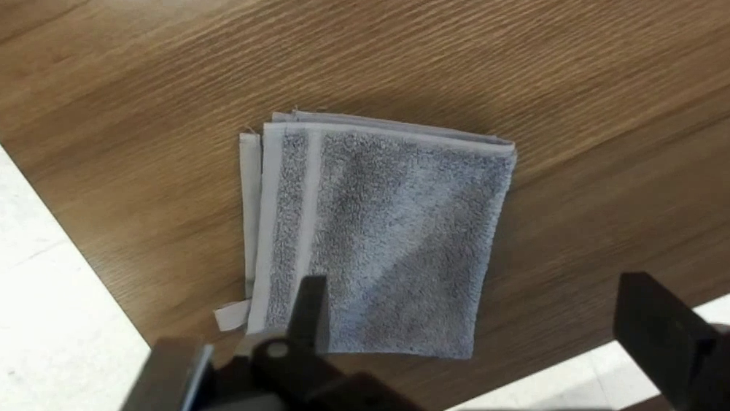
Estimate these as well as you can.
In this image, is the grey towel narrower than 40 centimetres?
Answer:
yes
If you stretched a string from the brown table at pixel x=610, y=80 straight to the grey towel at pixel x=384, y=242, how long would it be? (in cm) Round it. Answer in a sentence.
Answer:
Going straight from the brown table to the grey towel covers 19 centimetres.
